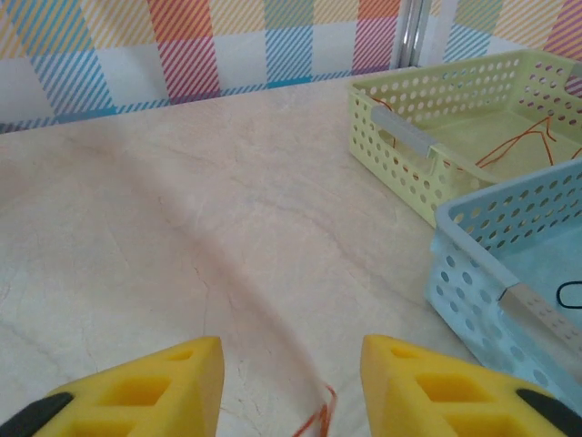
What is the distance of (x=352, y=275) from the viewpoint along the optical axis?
11.37 inches

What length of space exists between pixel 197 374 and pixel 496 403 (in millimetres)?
54

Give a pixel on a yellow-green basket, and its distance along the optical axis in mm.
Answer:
(400, 137), 307 mm

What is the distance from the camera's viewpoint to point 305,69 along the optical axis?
0.65 metres

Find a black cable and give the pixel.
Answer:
[558, 293]

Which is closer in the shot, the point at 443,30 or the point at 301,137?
the point at 301,137

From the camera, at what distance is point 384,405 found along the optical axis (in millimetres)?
73

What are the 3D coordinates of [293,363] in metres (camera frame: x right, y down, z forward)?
(0.004, 0.094, 0.234)

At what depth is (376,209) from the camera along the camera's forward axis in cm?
35.1

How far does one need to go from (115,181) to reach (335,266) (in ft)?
0.85

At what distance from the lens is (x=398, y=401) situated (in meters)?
0.06

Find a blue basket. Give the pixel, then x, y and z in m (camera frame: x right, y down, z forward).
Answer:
[482, 264], at (0.102, 0.023, 0.185)

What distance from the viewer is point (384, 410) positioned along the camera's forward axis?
73 mm

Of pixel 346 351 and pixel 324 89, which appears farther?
pixel 324 89

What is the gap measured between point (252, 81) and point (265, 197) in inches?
13.54

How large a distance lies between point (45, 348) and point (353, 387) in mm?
209

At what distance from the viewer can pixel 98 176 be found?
400mm

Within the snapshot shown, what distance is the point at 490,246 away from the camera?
10.83 inches

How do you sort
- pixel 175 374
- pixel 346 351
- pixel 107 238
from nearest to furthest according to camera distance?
pixel 175 374 → pixel 346 351 → pixel 107 238

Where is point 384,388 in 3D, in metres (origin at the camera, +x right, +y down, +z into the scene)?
(0.020, 0.034, 0.072)
